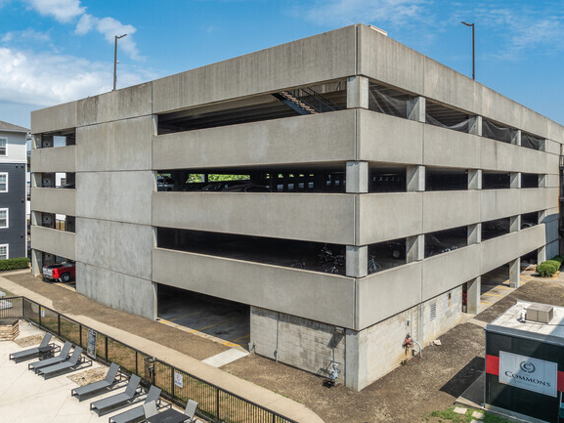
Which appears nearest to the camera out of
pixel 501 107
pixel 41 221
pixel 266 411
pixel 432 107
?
pixel 266 411

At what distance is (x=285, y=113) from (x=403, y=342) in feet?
45.4

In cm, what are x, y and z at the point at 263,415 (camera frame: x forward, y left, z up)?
(1261, 54, -602)

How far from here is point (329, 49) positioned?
17179mm

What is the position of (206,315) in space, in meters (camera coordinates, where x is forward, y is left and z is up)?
(26.89, 4.69, -6.48)

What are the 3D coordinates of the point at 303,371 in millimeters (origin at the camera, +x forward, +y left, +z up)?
(18198, -923, -6833)

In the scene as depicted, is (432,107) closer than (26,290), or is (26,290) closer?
(432,107)

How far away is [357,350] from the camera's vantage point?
53.6ft

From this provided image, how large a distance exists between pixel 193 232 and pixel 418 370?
860 inches

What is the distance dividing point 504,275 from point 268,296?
27041 millimetres

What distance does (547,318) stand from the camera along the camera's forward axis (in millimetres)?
15117

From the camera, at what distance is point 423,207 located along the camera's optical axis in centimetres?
2053

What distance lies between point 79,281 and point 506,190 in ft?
104

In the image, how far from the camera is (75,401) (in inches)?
608

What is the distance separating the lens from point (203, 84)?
2227 centimetres

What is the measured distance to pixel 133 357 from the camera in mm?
17666

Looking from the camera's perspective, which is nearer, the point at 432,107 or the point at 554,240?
the point at 432,107

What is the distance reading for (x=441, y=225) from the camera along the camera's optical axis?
21954 mm

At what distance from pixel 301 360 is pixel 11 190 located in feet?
122

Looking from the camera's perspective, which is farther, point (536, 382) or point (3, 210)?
point (3, 210)

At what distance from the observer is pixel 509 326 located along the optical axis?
1482 cm

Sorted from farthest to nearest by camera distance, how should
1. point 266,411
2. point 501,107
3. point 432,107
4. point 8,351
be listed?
1. point 501,107
2. point 432,107
3. point 8,351
4. point 266,411

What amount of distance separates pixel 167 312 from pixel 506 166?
2524 cm
